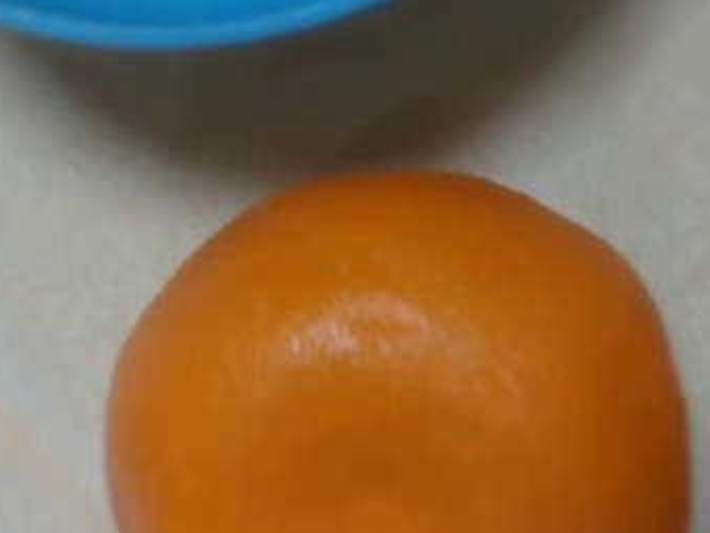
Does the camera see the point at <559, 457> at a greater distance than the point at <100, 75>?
No.
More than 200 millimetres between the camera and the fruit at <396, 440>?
No.
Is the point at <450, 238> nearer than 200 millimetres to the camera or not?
Yes.
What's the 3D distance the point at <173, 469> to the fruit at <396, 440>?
Around 27 millimetres.
